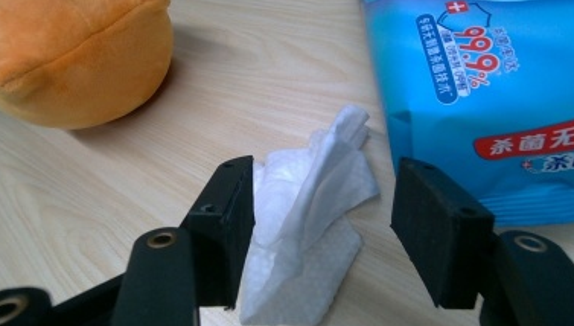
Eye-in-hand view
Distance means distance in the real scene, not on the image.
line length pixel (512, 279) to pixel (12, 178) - 31.5 cm
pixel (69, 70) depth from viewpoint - 19.0 cm
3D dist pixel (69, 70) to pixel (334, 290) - 18.7 cm
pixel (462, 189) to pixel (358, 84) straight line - 13.2 cm
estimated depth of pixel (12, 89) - 17.9 cm
